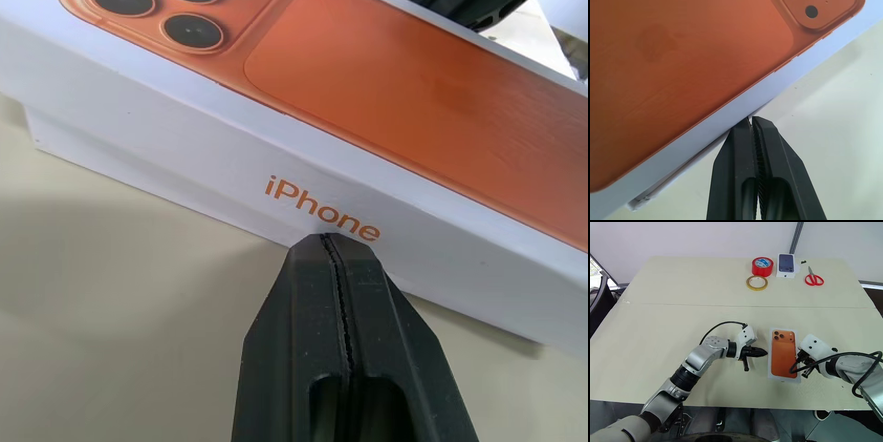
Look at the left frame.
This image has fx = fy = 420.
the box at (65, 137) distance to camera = 0.10 meters
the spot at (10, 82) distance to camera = 0.09 meters
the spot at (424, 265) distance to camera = 0.09 meters
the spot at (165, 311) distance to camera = 0.10 meters
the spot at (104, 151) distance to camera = 0.10 meters
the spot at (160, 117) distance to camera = 0.08 meters
